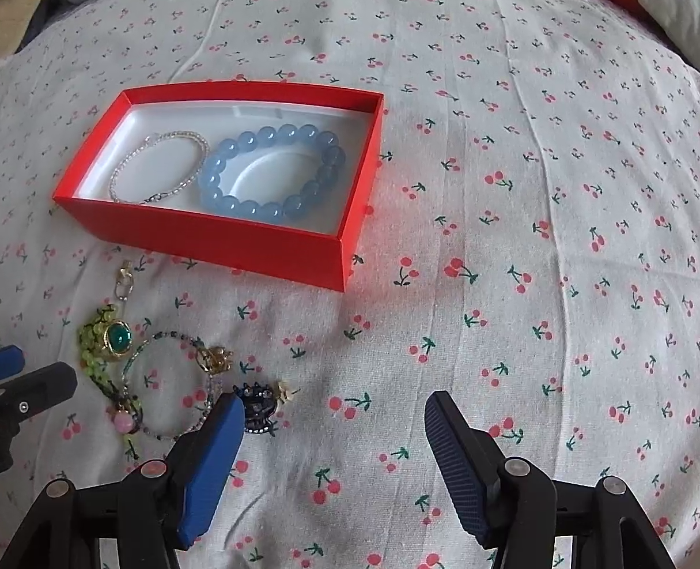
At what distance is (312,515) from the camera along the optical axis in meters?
0.136

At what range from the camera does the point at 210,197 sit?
0.159 meters

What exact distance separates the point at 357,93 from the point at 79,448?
250 mm

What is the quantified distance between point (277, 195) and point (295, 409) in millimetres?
103

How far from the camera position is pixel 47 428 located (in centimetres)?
14.5

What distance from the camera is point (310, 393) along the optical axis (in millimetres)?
161

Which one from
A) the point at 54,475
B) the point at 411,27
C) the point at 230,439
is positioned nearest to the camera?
the point at 230,439

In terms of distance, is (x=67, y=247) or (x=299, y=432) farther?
(x=67, y=247)

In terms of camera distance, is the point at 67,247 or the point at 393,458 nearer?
the point at 393,458

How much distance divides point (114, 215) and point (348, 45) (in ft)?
0.757

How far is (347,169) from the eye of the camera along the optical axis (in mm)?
163

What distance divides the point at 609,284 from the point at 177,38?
43.7 centimetres

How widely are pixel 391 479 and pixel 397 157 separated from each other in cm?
18.4

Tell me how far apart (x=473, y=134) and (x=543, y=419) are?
0.600ft

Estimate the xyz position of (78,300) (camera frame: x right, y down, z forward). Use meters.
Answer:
(-0.173, 0.007, 0.179)

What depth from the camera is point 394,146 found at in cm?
21.8

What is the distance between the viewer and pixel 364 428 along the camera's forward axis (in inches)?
6.01

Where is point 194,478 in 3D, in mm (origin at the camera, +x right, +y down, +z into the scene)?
(-36, 45, 68)

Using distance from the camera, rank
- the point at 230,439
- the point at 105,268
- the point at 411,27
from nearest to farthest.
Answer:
the point at 230,439 → the point at 105,268 → the point at 411,27

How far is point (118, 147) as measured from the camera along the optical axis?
0.184m

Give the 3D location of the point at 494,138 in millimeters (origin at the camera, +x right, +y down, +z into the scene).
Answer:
(101, -103, 218)

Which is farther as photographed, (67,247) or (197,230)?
(67,247)

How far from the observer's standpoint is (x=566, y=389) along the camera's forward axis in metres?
0.157
